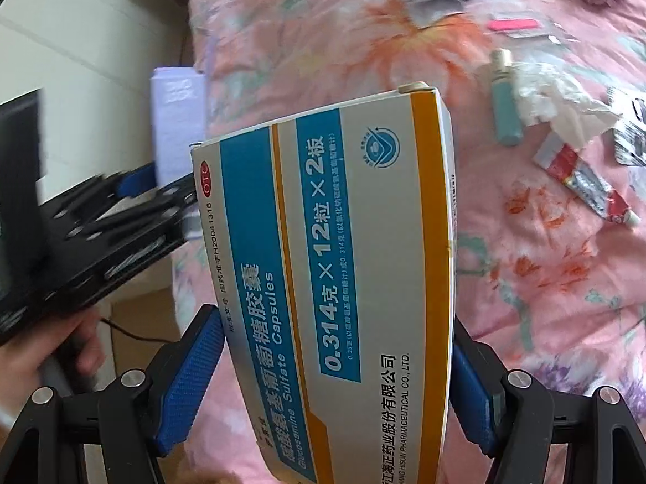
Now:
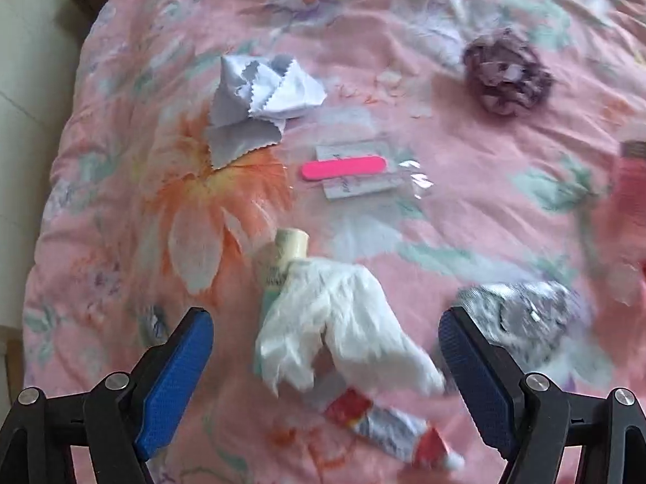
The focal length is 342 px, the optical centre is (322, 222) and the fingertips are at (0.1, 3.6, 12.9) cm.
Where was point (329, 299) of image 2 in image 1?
[547, 70]
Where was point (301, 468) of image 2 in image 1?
[534, 230]
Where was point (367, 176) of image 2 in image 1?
[531, 29]
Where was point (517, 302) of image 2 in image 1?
[641, 103]
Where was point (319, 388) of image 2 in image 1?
[543, 146]
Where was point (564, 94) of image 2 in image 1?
out of view
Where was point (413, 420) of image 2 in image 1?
[602, 181]
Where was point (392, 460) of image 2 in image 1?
[594, 216]
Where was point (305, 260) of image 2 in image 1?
[517, 63]
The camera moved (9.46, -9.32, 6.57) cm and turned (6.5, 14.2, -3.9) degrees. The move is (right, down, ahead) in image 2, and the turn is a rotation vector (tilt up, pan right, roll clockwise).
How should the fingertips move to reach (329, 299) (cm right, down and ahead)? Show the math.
Match in image 1: (547, 70)
Lens distortion: too large to triangulate
Depth by eye ≈ 13.6 cm
Right of the camera = (x - centre x) · depth / focal length = (329 - 322) · 13.6 / 342 = 0.3 cm
Down from the camera = (y - centre y) · depth / focal length = (299 - 222) · 13.6 / 342 = 3.1 cm
Offset = (right, down, depth) - fingertips = (0.3, 3.1, 13.6) - (0.1, 3.6, 12.9) = (0.2, -0.5, 0.7) cm
Between the fingers? maybe
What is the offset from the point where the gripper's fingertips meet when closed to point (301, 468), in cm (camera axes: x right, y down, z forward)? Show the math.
Match in image 1: (534, 230)
Lens distortion: too large to triangulate
Depth by eye ≈ 14.5 cm
Right of the camera ≈ -1.1 cm
Down from the camera ≈ 12.9 cm
Offset = (right, down, depth) - fingertips = (-1.1, 12.9, 14.5) - (0.1, 3.6, 12.9) = (-1.2, 9.3, 1.6) cm
Between the fingers? no
